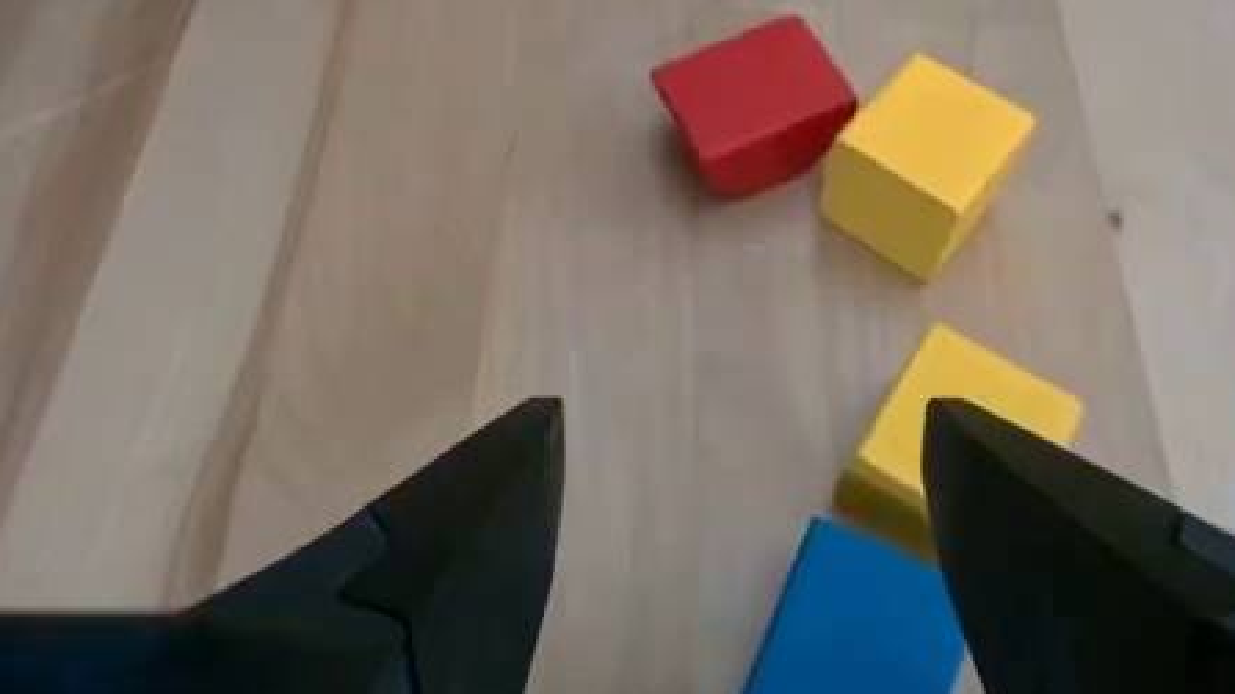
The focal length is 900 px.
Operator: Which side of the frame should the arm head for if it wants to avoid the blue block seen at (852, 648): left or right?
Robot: left
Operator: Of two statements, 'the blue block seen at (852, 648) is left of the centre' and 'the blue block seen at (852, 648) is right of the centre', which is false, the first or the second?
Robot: the first
